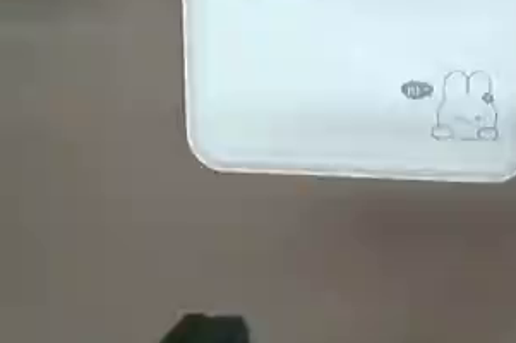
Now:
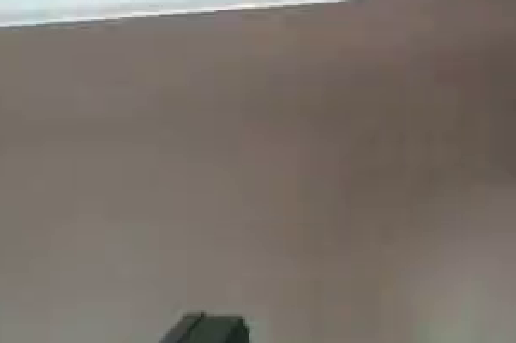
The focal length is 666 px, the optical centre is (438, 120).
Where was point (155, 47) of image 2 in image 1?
[348, 199]
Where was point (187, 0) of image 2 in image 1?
[383, 169]
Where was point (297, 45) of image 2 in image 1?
[452, 209]
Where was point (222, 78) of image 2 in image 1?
[391, 227]
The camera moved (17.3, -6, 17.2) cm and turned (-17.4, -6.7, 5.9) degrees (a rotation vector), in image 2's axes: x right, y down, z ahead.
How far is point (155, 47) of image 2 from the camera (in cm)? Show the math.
Same point in image 1: (348, 199)
Lens distortion: small
With the camera's turn undone = (348, 199) rotated by (17.4, 6.7, -5.9) degrees = (425, 0)
Parallax in x = 425 - 155 = 270 px
Pixels from centre = 425 - 438 = -13 px
Depth = (focal length × move right - pixels from centre × move ahead) / parallax = (666 × 17.3 - (-13) × 17.2) / 270 = (11521.8 - (-223.6)) / 270 = 11745.4 / 270 = 43.5 cm
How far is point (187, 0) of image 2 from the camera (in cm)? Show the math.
Same point in image 1: (383, 169)
Lens distortion: small
With the camera's turn undone = (383, 169) rotated by (17.4, 6.7, -5.9) degrees = (456, -34)
Parallax in x = 456 - 187 = 269 px
Pixels from centre = 456 - 438 = 18 px
Depth = (focal length × move right - pixels from centre × move ahead) / parallax = (666 × 17.3 - 18 × 17.2) / 269 = (11521.8 - 309.6) / 269 = 11212.2 / 269 = 41.7 cm
